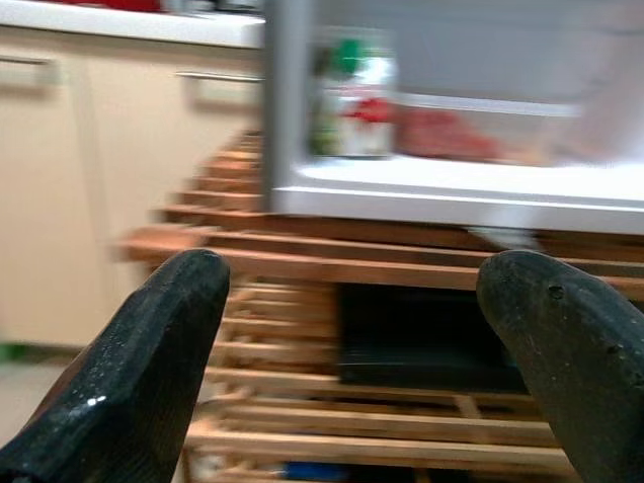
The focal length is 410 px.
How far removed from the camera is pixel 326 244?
308mm

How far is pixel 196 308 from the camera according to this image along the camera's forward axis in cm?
7.8

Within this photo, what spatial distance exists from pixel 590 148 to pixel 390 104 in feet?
0.772

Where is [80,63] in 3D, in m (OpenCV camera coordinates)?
(-0.407, -0.301, 0.680)

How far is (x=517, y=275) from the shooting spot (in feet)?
0.279

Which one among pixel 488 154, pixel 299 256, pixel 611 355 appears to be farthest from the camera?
pixel 488 154

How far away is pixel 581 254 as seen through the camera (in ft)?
1.112

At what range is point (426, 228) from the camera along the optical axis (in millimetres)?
348

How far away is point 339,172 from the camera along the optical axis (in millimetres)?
335

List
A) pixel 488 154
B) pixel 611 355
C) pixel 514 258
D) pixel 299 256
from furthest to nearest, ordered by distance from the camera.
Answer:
1. pixel 488 154
2. pixel 299 256
3. pixel 514 258
4. pixel 611 355

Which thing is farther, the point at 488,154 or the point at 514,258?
the point at 488,154

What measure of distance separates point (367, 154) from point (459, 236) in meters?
0.112

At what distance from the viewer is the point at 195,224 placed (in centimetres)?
33.2

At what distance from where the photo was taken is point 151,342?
6.2 cm

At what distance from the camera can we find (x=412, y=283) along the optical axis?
29.5 centimetres

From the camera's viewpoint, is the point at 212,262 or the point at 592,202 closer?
the point at 212,262

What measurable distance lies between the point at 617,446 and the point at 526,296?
28mm

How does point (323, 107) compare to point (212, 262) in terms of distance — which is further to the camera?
point (323, 107)

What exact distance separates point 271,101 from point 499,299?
267mm

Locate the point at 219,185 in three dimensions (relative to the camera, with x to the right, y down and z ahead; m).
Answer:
(-0.103, -0.056, 0.407)

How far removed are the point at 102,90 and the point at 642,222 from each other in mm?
782

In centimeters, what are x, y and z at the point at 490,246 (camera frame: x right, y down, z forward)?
(14.2, 0.4, 34.1)

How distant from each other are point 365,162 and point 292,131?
0.239ft
